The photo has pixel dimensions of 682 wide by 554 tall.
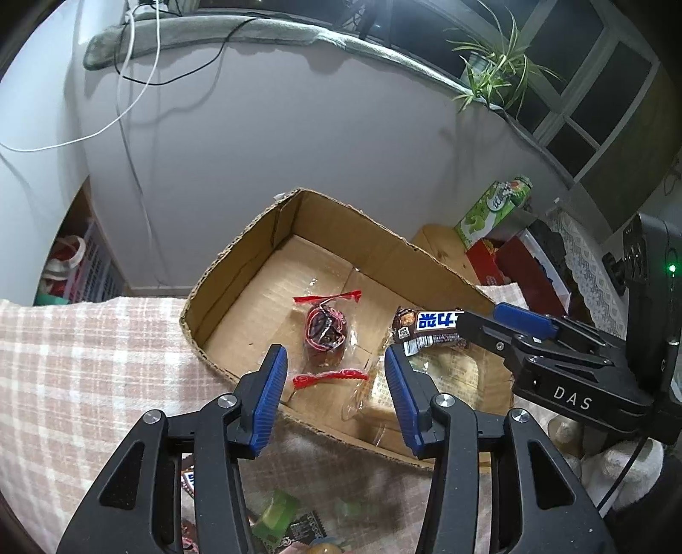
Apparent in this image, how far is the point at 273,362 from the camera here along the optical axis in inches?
3.94

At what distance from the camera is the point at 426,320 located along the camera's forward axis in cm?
19.8

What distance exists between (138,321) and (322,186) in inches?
20.72

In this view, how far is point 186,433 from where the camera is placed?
6.1cm

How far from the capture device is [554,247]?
80.1 centimetres

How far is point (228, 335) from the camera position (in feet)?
0.64

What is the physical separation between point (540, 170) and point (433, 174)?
47.2 cm

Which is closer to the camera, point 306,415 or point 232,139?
point 306,415

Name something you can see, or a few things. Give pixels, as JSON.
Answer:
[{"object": "checked cloth", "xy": [85, 362]}]

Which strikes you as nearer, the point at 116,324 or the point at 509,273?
the point at 116,324

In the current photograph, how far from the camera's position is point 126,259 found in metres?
0.62

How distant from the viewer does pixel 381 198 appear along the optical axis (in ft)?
2.25

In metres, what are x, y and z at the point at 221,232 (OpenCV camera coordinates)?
(-0.311, -0.138, 0.654)

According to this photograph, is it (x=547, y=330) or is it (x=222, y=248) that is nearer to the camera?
(x=547, y=330)

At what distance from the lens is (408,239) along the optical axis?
2.885ft

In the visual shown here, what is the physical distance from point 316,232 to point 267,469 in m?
0.22

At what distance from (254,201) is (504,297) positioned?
569 millimetres

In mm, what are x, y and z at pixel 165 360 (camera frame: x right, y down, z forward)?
(-134, 60, 168)
